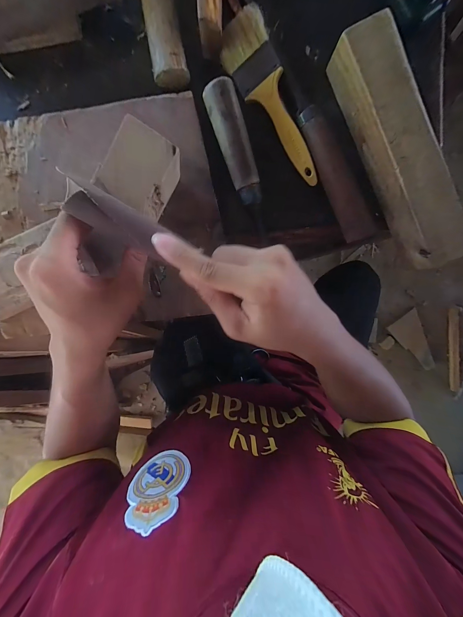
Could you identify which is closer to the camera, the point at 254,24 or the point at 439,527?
the point at 439,527

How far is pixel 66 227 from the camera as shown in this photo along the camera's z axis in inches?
6.89

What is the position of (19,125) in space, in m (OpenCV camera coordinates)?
(-0.213, -0.184, 0.249)

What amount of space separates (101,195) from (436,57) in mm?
393

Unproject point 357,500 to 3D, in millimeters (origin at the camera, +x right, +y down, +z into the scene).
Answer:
(108, 164, 211)

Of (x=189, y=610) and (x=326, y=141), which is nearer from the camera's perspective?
(x=189, y=610)

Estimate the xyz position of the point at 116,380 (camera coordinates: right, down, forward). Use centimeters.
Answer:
(-45.4, 28.3, 97.5)

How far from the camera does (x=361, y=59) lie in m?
0.234

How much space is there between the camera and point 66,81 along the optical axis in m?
0.267

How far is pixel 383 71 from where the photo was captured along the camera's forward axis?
23.5 cm

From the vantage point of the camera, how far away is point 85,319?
189 millimetres

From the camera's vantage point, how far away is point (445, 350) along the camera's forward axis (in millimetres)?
1078

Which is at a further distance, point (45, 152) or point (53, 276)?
point (45, 152)

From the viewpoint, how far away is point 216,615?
146mm

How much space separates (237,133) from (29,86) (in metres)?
0.233

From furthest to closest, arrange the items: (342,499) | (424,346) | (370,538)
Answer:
(424,346)
(342,499)
(370,538)

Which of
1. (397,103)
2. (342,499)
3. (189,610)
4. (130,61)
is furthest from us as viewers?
(130,61)

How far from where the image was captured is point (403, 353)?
3.581 feet

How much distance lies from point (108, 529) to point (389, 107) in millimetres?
449

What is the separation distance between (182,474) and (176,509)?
0.107ft

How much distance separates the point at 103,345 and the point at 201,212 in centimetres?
16.7

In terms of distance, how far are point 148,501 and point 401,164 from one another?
1.289 feet

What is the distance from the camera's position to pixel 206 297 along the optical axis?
195 mm
